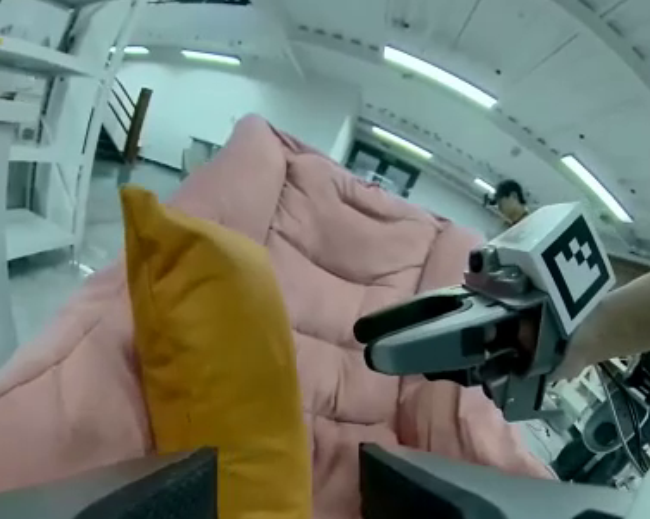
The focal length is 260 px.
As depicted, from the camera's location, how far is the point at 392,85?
3976 mm

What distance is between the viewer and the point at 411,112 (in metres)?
4.648

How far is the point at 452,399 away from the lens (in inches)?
18.33

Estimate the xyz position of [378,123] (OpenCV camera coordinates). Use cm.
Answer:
(111.0, -281.0, 530.0)

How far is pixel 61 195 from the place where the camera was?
4.033 ft

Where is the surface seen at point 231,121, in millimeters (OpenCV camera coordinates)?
(-1773, -2822, 4948)

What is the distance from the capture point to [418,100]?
161.00 inches

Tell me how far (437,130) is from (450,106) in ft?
3.498

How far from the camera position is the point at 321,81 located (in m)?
4.694

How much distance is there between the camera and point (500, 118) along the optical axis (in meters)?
3.270

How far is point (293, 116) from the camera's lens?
4.878m

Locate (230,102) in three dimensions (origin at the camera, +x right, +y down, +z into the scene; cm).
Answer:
(-178.4, -319.9, 484.6)

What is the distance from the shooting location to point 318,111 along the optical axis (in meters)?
4.831
